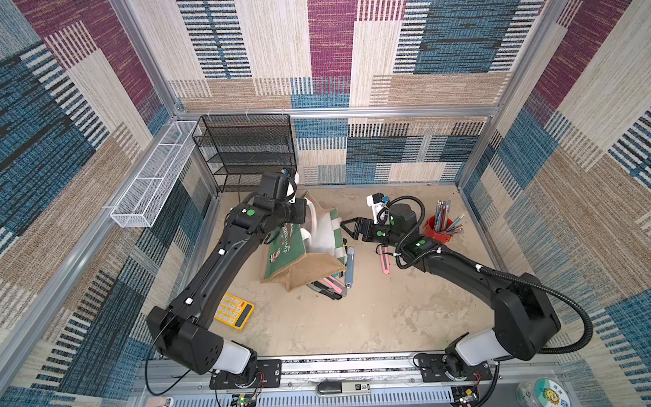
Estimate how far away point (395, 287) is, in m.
0.913
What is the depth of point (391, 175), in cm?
124.3
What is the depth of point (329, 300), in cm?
88.4
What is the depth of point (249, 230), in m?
0.496
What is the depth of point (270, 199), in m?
0.558
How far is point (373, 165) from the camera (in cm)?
119.4
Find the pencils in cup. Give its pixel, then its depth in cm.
(442, 208), 94.8 cm
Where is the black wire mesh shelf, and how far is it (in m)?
(234, 154), 1.124 m
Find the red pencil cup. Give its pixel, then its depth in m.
(430, 228), 0.935 m
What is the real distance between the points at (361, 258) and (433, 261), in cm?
42.0
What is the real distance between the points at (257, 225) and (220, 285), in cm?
12.5
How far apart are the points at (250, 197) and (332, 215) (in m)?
0.398
